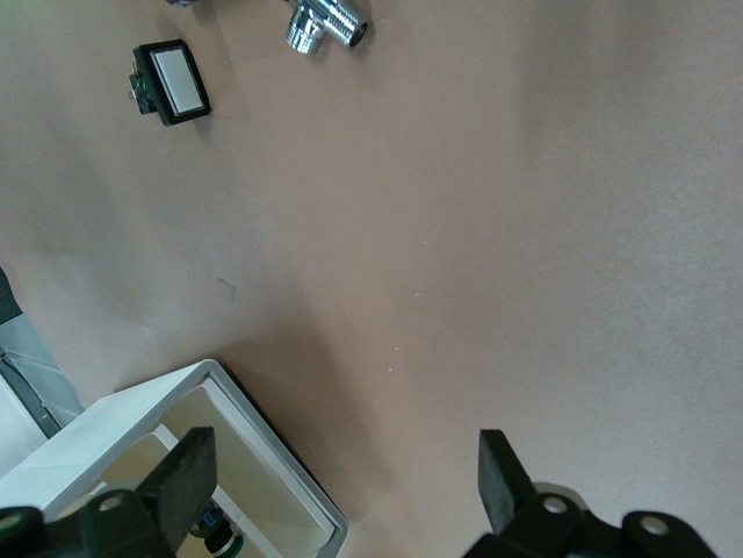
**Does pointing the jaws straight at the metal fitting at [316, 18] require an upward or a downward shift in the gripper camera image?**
up

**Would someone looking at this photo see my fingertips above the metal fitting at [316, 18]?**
no

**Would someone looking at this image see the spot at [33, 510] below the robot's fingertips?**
yes

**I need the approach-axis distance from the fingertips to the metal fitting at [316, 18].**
8.9 centimeters

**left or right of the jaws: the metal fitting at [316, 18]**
left

